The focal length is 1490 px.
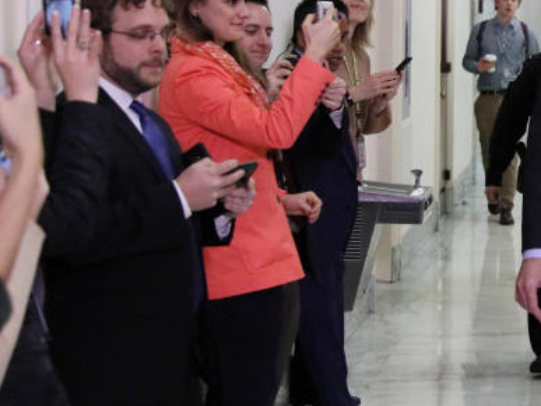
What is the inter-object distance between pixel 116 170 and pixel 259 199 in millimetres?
888

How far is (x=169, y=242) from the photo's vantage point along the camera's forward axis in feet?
9.24

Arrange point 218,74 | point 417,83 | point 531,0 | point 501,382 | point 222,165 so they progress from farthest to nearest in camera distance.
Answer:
point 531,0, point 417,83, point 501,382, point 218,74, point 222,165

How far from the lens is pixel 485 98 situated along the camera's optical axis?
1157cm

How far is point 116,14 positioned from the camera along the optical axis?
2885 millimetres

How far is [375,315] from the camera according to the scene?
7.56 metres

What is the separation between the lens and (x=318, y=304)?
473cm

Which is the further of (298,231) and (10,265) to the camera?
(298,231)

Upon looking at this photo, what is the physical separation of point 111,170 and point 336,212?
87.0 inches

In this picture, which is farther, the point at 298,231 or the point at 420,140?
the point at 420,140

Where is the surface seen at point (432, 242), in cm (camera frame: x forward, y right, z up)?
(1028, 112, -27)

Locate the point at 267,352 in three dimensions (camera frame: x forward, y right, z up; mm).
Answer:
(3580, -7, -356)

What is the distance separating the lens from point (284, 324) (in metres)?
3.88

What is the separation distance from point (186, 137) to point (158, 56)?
729 mm

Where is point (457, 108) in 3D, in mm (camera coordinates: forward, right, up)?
(13164, 1654, 836)

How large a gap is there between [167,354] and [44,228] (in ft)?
1.43

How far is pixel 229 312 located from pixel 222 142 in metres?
0.42

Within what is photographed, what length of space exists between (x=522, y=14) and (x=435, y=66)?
9971 mm

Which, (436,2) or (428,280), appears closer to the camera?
(428,280)

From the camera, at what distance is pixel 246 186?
10.4 ft

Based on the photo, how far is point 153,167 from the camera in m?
2.86

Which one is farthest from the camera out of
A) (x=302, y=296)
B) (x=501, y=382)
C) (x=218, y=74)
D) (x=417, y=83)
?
(x=417, y=83)

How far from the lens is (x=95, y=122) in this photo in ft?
8.56
